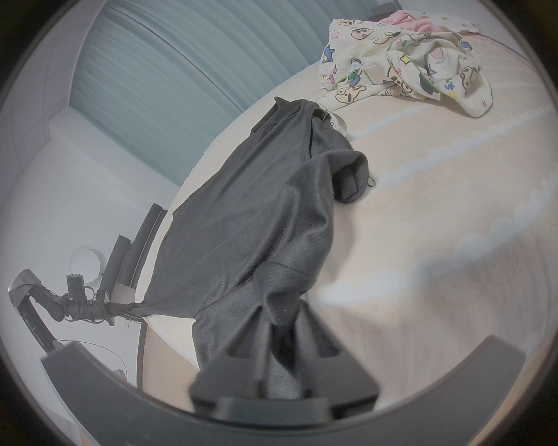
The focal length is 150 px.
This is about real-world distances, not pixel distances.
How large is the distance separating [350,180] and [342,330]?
103 millimetres

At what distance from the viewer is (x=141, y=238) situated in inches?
59.30

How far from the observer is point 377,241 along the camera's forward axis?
89 mm

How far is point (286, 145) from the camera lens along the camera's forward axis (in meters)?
0.21

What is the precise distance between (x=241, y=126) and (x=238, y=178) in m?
0.54

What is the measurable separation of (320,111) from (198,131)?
1.91 metres

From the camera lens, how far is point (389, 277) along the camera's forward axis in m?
0.07

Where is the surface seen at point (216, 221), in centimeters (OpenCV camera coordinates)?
(-10.1, -0.3, 23.5)

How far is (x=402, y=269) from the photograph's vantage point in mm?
71

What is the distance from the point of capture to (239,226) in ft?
0.60

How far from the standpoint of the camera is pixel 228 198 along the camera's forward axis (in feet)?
0.82

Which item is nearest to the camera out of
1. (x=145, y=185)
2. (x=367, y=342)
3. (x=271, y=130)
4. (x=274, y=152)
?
(x=367, y=342)

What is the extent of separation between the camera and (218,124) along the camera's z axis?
4.697 ft

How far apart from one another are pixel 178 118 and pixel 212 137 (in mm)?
488

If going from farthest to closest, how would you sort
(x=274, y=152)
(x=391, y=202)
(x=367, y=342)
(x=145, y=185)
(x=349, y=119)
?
1. (x=145, y=185)
2. (x=274, y=152)
3. (x=349, y=119)
4. (x=391, y=202)
5. (x=367, y=342)

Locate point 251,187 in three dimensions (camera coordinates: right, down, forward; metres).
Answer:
(-0.039, -0.053, 0.215)

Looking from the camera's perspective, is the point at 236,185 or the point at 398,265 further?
the point at 236,185

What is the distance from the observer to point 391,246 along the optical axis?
81mm

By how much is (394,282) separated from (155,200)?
105.08 inches

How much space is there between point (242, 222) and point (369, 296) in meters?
0.15

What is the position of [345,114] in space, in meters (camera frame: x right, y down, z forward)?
(0.097, -0.159, 0.180)

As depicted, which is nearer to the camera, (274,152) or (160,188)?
(274,152)

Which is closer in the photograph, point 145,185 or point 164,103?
point 164,103
